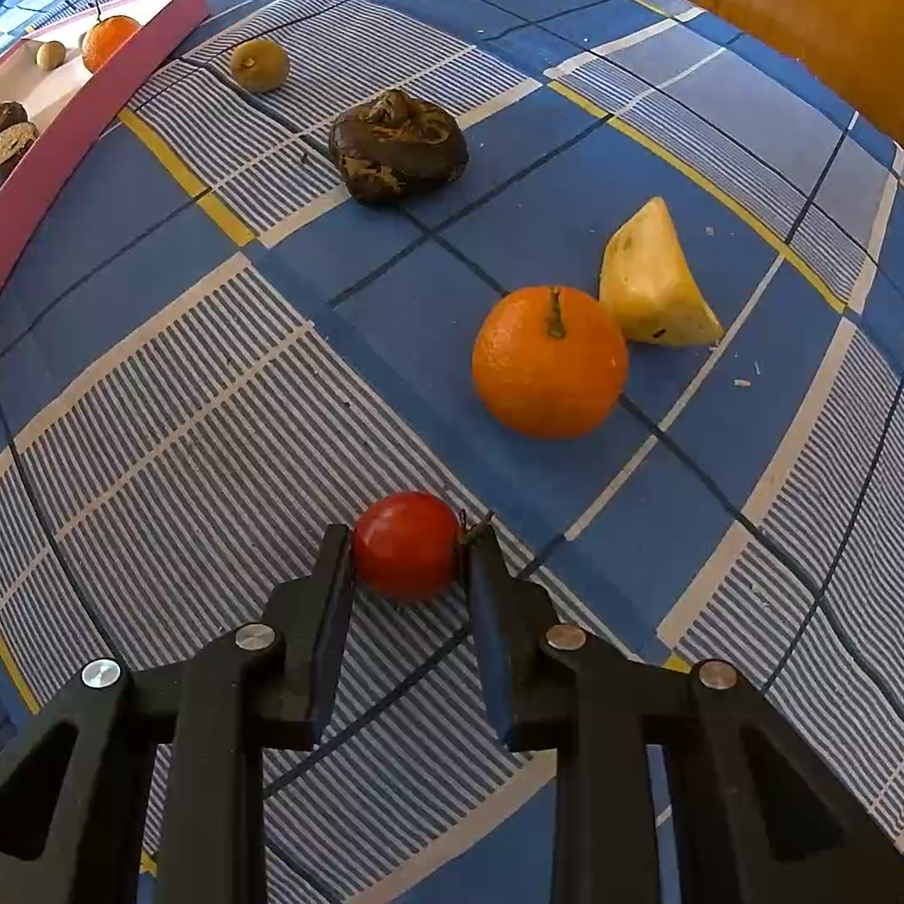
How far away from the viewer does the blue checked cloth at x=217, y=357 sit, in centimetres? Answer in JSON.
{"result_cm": 14.8}

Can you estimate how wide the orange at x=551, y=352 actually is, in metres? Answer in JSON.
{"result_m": 0.037}

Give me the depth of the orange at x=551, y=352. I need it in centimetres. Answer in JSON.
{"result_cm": 11.2}

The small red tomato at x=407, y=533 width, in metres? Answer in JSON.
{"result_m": 0.023}

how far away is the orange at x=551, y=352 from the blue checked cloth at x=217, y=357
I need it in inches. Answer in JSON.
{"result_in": 3.8}

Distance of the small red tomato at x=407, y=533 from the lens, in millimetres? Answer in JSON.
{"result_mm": 109}

